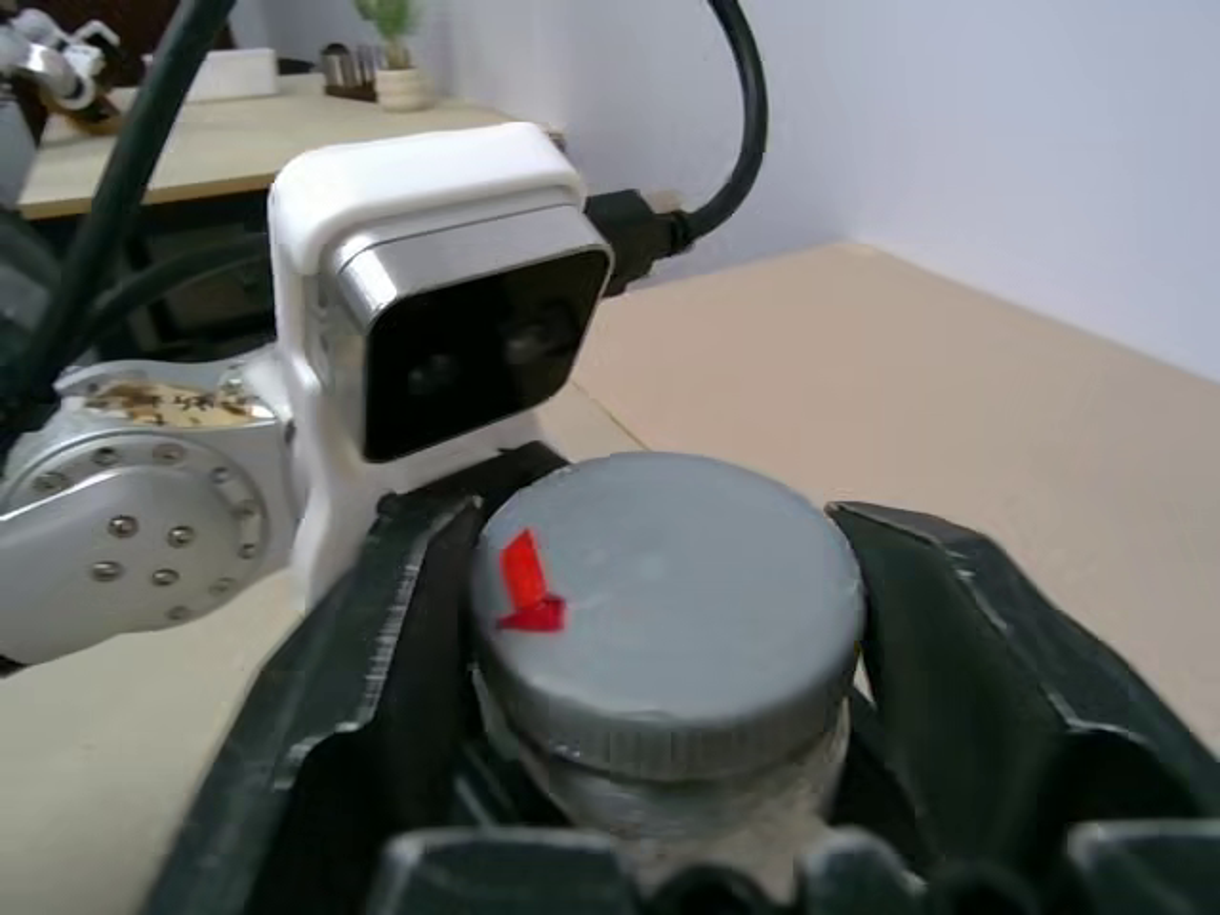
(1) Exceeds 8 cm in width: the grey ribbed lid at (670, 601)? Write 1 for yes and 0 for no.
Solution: 0
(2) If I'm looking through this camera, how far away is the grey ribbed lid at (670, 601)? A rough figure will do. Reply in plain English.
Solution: The camera sees the grey ribbed lid at (670, 601) at a depth of 8 cm.
